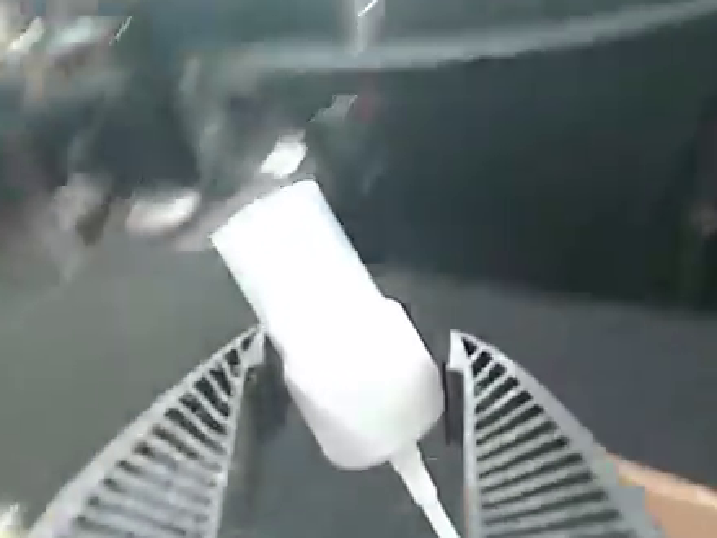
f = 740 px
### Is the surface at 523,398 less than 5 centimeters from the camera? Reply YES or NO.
NO

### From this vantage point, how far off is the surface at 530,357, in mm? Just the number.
457

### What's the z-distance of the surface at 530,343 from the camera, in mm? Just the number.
467

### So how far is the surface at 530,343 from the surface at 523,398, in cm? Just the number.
37.4

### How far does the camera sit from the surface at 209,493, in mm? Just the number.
90

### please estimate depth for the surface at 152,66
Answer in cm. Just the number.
224.8

